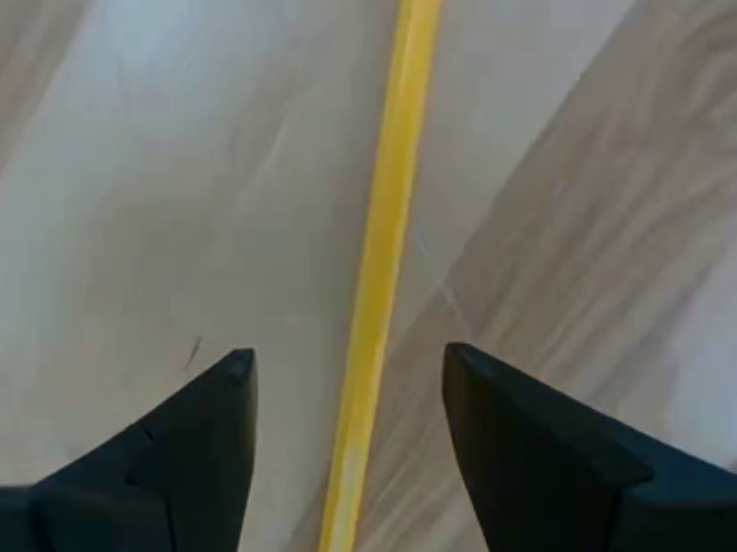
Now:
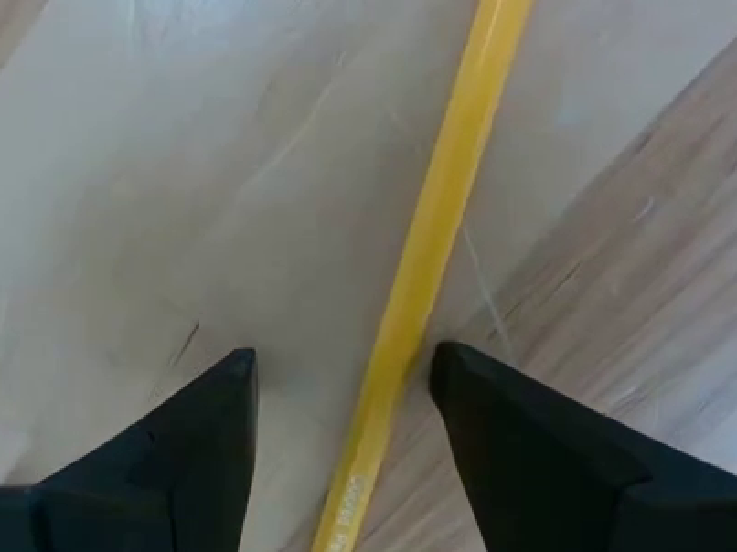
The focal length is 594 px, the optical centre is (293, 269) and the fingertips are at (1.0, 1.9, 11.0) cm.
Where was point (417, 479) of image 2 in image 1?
[401, 457]
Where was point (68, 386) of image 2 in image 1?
[93, 409]
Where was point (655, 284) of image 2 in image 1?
[575, 257]
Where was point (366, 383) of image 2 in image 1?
[347, 376]
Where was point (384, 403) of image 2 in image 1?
[365, 392]
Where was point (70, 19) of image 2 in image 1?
[68, 96]
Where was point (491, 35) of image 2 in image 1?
[406, 68]
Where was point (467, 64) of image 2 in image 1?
[391, 94]
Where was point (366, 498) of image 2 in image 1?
[361, 479]
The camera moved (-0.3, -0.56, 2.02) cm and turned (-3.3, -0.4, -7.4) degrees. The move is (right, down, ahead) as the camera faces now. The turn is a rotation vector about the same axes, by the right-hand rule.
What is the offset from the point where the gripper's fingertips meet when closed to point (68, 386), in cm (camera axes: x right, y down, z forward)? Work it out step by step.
In image 1: (93, 409)
Lens distortion: small
Corrected for the turn = (93, 409) rotated by (3.3, 0.4, 7.4) degrees = (86, 347)
Shift in y = 347 − 386 = -39 px
Pixels from centre = 347 − 269 = 78 px
Depth = (focal length × move down − pixels from centre × move ahead) / shift = (594 × (-0.56) − 78 × 2.02) / (-39) = (-332.64 − 157.56) / (-39) = -490.2 / (-39) = 12.6 cm
Right of the camera = (x − centre x) × depth / focal length = (68 − 293) × 12.6 / 594 = -4.8 cm
Down from the camera = (y − centre y) × depth / focal length = (386 − 269) × 12.6 / 594 = 2.5 cm
Offset = (right, down, depth) − fingertips = (-4.8, 2.5, 12.6) − (1.0, 1.9, 11.0) = (-5.8, 0.6, 1.6) cm
Would closing now pinch that exact spot? no
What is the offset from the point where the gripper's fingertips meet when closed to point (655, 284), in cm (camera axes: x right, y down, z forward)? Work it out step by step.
In image 1: (575, 257)
Lens distortion: small
Corrected for the turn = (575, 257) rotated by (3.3, 0.4, 7.4) degrees = (582, 260)
Shift in x = 582 − 655 = -73 px
Pixels from centre = 582 − 293 = 289 px
Depth = (focal length × move right − pixels from centre × move ahead) / shift = (594 × (-0.3) − 289 × 2.02) / (-73) = (-178.2 − 583.78) / (-73) = -761.98 / (-73) = 10.4 cm
Right of the camera = (x − centre x) × depth / focal length = (655 − 293) × 10.4 / 594 = 6.3 cm
Down from the camera = (y − centre y) × depth / focal length = (284 − 269) × 10.4 / 594 = 0.3 cm
Offset = (right, down, depth) − fingertips = (6.3, 0.3, 10.4) − (1.0, 1.9, 11.0) = (5.3, -1.6, -0.6) cm
Would closing now pinch that exact spot? no
